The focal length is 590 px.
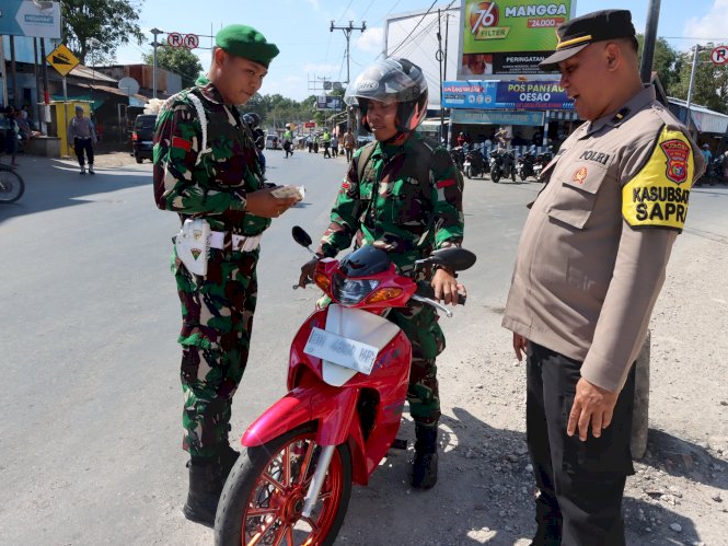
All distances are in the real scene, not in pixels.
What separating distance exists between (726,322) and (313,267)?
4.54 meters

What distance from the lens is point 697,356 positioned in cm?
444

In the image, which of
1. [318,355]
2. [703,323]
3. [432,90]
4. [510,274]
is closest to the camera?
[318,355]

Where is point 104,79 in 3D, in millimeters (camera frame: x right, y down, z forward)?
(-13728, -10249, 31323)

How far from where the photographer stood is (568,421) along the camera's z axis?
69.8 inches

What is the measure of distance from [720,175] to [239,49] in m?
29.8

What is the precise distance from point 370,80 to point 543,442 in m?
1.55

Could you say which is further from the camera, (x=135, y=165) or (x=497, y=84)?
(x=497, y=84)

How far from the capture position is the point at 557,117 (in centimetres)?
2617

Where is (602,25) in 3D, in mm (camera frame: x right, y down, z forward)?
(680, -705, 1700)

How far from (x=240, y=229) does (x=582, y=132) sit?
1296mm

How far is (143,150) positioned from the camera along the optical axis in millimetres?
19689

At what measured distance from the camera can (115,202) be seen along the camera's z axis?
1038 cm

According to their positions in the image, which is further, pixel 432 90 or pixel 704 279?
pixel 432 90

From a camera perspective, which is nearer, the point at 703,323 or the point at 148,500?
the point at 148,500

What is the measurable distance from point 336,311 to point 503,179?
65.5 ft

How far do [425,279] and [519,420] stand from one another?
1286 mm

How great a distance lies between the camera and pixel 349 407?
207cm

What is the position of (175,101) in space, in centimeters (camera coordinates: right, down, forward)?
(-69, -63, 216)

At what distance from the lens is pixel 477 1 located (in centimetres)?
2856

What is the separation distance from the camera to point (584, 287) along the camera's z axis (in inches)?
68.8

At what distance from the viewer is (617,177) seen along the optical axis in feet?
5.33

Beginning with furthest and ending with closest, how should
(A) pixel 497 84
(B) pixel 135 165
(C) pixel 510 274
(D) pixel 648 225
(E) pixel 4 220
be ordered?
(A) pixel 497 84
(B) pixel 135 165
(E) pixel 4 220
(C) pixel 510 274
(D) pixel 648 225
